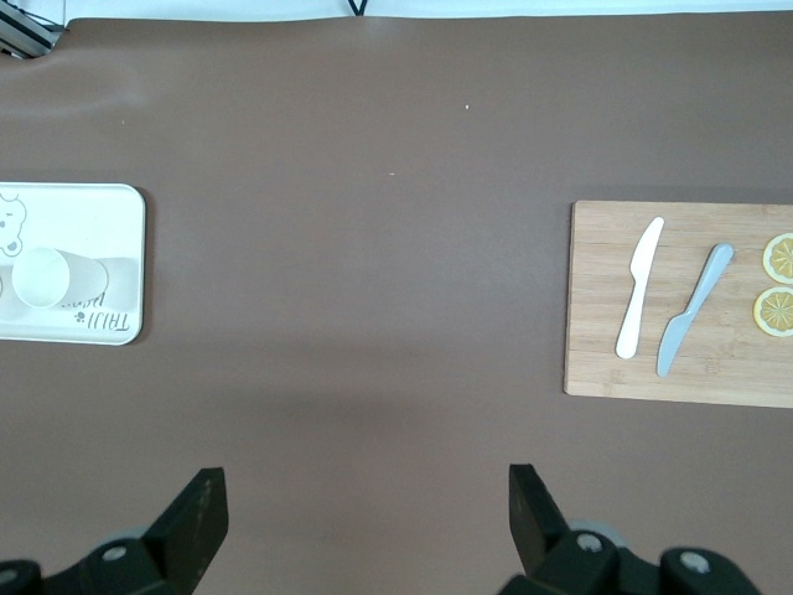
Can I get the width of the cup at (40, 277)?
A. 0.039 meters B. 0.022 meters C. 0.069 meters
C
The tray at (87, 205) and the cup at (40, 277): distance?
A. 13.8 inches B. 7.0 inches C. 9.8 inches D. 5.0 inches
D
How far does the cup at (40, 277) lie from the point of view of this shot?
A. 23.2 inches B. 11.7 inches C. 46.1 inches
A
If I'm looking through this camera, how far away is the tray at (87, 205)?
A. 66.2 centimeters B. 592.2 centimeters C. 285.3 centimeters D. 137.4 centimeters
A
